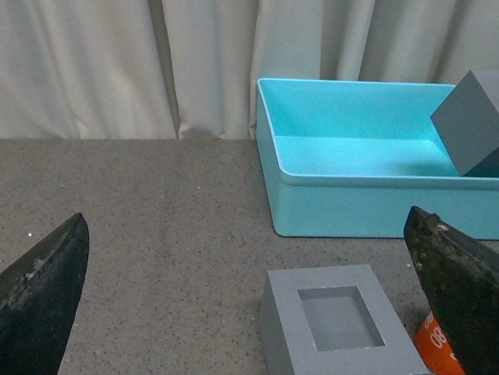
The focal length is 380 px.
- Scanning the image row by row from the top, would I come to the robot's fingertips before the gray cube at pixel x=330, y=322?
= yes
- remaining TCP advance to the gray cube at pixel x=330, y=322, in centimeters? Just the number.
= 10.7
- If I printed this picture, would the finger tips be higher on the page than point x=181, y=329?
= yes
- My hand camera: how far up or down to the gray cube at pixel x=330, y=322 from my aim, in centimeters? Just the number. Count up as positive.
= -19.2
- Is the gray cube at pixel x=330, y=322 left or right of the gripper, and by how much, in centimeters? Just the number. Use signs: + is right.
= 8.6
